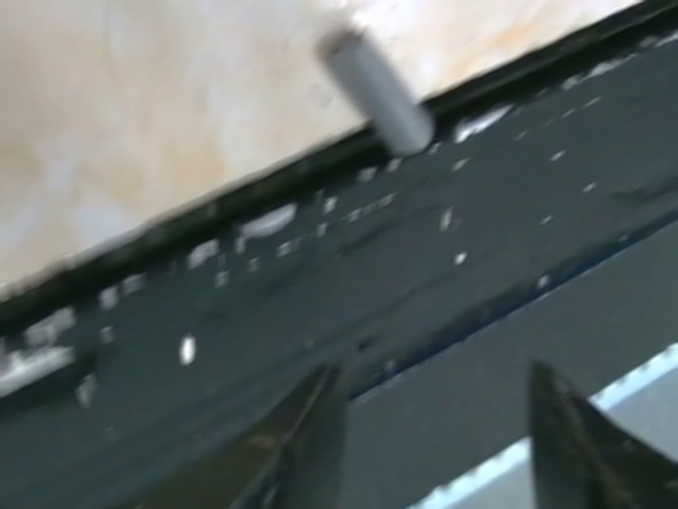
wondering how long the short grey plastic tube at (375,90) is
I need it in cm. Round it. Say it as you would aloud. four centimetres
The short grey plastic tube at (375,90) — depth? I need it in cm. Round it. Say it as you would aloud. eighteen centimetres
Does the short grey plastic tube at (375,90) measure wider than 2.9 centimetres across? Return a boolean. false
